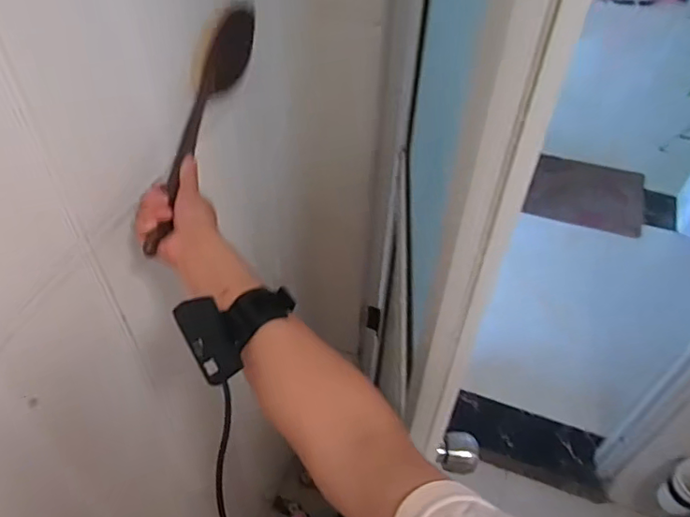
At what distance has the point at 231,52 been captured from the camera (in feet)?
2.242

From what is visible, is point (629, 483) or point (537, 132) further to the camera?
point (629, 483)

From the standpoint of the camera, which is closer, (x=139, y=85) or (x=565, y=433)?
(x=139, y=85)

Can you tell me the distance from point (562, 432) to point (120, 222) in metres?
1.523

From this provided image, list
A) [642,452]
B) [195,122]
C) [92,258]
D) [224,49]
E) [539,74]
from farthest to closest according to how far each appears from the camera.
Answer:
[642,452] > [224,49] > [195,122] > [92,258] > [539,74]

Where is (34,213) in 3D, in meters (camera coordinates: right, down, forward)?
(-0.272, -0.039, 0.465)

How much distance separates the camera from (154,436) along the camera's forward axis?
0.775 m

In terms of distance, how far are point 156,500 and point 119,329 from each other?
0.374m

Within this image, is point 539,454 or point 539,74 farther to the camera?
point 539,454

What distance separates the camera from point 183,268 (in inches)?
19.72

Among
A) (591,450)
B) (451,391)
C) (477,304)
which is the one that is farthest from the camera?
(591,450)

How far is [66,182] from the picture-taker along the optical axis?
496 mm

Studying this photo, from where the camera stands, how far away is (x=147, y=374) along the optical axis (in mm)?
699

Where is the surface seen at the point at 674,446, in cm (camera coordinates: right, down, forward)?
(79.8, 46.4, 136.2)

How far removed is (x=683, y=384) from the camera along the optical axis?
1.296m

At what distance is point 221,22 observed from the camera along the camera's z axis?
66.0 centimetres

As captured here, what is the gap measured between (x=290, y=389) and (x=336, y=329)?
104.3 centimetres

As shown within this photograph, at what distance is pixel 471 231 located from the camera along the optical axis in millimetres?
346

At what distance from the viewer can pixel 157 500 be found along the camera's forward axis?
82.7cm

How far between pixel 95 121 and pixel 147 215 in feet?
0.323

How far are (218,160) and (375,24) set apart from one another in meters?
0.359

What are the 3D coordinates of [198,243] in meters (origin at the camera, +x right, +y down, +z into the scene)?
(-0.137, -0.012, 0.504)
